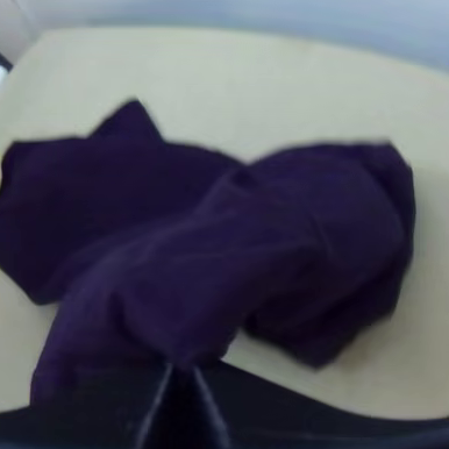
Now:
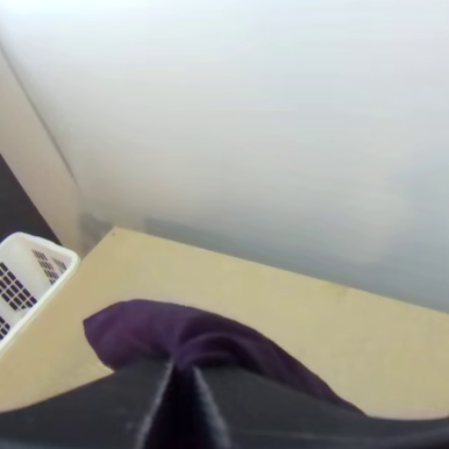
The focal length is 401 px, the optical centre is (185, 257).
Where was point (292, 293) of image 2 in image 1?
[238, 53]
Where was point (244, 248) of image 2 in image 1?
[198, 30]
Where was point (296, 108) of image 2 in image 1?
out of view
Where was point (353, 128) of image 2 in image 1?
out of view
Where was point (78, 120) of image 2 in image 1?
out of view
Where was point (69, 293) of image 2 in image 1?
out of view
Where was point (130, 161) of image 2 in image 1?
out of view
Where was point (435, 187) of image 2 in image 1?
out of view
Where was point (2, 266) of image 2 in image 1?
out of view
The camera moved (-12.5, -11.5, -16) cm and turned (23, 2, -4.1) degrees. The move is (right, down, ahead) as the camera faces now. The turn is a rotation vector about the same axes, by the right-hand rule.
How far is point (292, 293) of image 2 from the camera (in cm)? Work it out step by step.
In image 1: (238, 53)
Lens distortion: too large to triangulate
Estimated depth ≈ 67.2 cm
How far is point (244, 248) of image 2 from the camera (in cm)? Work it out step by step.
In image 1: (198, 30)
Lens distortion: too large to triangulate
Estimated depth ≈ 97.3 cm
